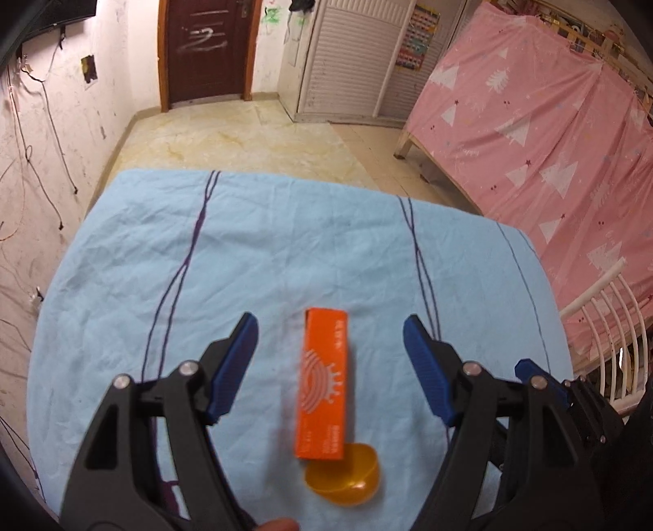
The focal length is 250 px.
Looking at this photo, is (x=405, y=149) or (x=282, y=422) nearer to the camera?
(x=282, y=422)

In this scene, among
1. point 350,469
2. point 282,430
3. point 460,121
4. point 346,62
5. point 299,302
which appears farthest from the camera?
point 346,62

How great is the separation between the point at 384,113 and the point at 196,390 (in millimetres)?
2562

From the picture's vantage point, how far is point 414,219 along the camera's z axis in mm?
259

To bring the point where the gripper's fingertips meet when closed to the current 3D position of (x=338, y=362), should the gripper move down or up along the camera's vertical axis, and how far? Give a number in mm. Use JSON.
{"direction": "down", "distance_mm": 25}

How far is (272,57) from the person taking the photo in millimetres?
1746

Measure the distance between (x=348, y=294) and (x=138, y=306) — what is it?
0.162 metres

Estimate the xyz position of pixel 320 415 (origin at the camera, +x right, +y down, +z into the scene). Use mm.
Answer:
(-5, 83, 115)

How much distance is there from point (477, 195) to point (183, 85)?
8.451 feet

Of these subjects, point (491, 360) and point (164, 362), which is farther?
point (491, 360)

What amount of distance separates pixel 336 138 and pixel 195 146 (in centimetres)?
107.7

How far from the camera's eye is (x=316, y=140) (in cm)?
174.8

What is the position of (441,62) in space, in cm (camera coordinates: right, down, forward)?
(75.5, -132.6, 119.4)

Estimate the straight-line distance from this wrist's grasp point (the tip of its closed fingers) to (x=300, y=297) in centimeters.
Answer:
5.5

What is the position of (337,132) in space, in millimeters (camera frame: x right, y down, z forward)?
(59, -1028, 1895)

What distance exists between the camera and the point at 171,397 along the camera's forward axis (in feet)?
0.185

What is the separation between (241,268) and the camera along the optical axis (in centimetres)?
18.2

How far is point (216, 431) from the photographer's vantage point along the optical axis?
113mm

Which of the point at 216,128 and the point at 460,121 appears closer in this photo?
the point at 460,121

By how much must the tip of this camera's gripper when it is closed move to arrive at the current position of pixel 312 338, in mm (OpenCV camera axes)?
(-10, 12, 11)

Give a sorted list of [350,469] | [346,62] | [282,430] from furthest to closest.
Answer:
[346,62]
[282,430]
[350,469]

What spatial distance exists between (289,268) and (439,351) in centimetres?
13.2

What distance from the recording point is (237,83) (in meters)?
1.855

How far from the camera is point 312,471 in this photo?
10.3cm

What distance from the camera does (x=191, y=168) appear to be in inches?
51.83

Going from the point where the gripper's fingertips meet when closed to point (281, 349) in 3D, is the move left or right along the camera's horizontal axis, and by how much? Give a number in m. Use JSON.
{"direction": "left", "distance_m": 0.032}

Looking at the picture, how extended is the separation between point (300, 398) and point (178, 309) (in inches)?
4.07
